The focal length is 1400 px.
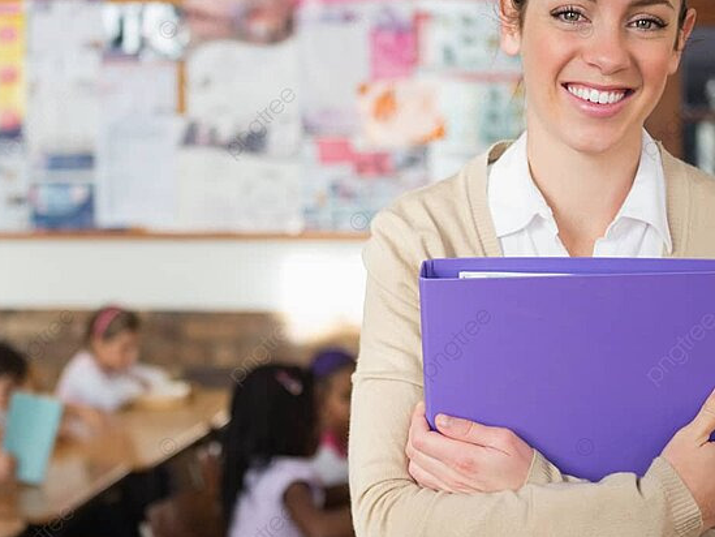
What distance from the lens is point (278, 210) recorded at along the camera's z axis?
5.36m

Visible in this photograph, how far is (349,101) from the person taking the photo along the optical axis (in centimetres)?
531

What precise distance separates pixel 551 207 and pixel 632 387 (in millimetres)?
228

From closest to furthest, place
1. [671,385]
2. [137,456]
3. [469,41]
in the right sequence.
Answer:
[671,385]
[137,456]
[469,41]

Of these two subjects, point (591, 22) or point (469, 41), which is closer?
point (591, 22)

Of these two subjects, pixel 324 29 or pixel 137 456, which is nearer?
pixel 137 456

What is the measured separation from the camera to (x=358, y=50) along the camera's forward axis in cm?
530

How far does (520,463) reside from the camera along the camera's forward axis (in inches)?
44.0

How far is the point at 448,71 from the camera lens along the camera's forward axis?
5.29m

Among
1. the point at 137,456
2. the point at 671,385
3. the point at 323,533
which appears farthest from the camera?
the point at 137,456

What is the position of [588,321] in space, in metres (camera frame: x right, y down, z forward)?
(0.18, 0.04, 1.09)

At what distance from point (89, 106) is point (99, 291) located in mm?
725

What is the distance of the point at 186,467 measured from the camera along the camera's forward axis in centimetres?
495

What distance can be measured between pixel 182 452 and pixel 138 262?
1.03m

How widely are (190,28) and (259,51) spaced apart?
29cm

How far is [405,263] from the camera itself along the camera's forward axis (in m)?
1.25

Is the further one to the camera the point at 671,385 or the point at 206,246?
the point at 206,246

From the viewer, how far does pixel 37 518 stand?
3274 mm

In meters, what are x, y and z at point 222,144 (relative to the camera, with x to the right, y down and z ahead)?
(-0.52, -0.48, 5.36)

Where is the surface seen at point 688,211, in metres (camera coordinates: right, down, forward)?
(0.30, -0.05, 1.27)

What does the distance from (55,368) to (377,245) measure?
436cm

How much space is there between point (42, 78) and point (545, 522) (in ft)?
15.2

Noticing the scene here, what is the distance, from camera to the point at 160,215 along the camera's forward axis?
213 inches
